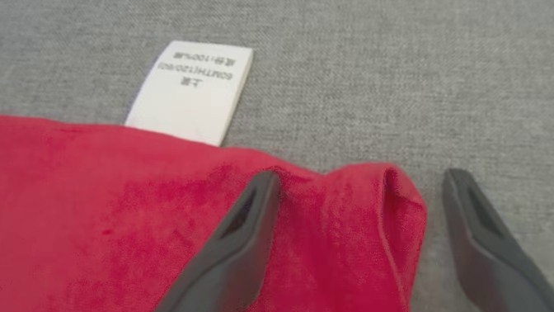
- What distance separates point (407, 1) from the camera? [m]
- The z-distance from the camera to point (407, 1) is 0.137 metres.
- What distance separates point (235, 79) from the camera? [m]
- The z-distance from the camera to point (235, 79) is 0.138 metres.
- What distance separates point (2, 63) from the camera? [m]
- The z-distance from the camera to point (2, 63) is 0.170 metres.
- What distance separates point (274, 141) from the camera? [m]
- The z-distance from the camera to point (274, 141) is 0.128 metres.
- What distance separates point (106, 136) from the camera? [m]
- The z-distance from the camera to point (106, 136) is 0.142 metres.
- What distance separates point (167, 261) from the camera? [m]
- The z-distance from the camera to point (167, 261) is 0.119 metres.
